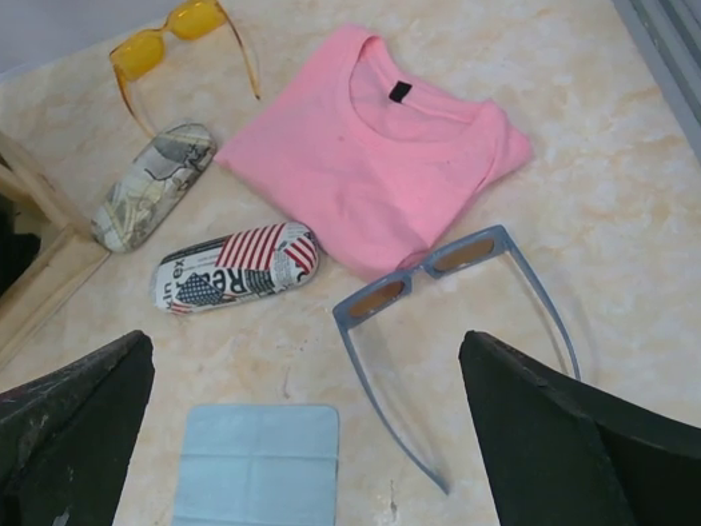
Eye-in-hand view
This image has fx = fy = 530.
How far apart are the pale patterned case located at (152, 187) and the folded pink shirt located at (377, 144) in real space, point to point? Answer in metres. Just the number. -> 0.226
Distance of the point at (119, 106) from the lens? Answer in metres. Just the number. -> 0.626
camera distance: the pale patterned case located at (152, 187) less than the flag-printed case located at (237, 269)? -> No
